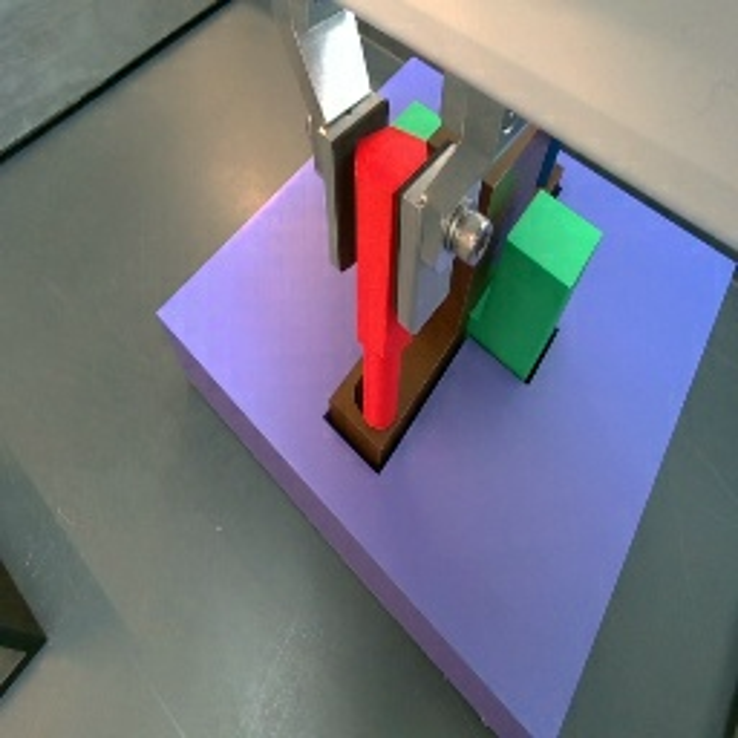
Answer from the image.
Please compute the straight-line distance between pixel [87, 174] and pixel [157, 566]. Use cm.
25cm
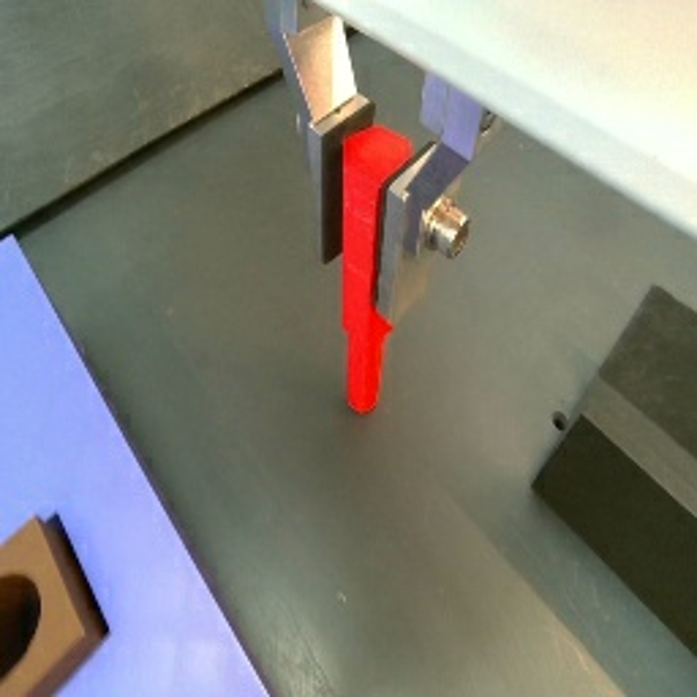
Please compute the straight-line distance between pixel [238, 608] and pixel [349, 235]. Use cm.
11cm
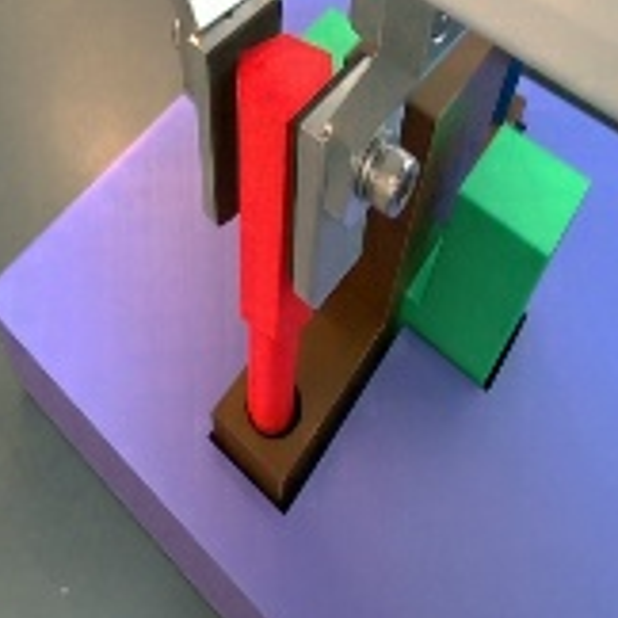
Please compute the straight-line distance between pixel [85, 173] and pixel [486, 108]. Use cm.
21cm
